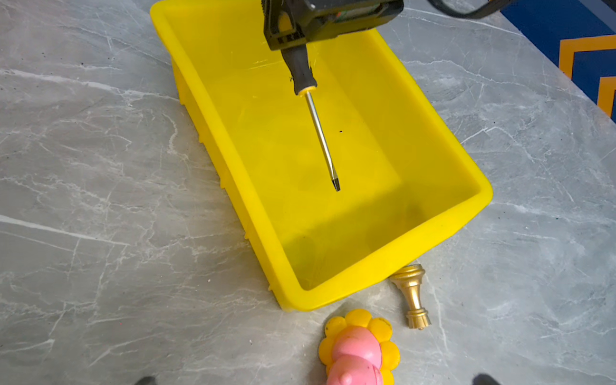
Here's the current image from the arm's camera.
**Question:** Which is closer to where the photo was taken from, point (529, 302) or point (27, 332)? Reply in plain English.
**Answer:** Point (27, 332) is nearer the lens.

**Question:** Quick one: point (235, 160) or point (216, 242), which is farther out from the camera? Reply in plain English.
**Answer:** point (216, 242)

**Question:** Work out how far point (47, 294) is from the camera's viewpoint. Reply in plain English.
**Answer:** It's about 21.6 centimetres away.

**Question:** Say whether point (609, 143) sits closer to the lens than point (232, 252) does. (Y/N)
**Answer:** N

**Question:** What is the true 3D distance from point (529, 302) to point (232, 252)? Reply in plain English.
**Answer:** approx 27.9 centimetres

